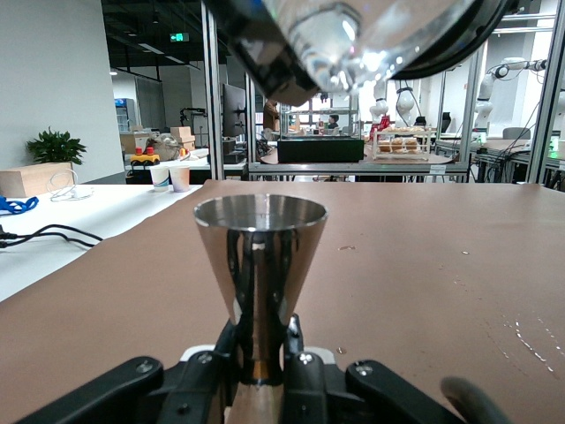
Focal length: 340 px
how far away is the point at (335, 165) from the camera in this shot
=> About 186.7 centimetres.
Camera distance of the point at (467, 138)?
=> About 179.1 centimetres from the camera.
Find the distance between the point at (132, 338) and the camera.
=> That's 36.8 centimetres.
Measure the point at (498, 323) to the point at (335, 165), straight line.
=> I'd say 153.5 centimetres.
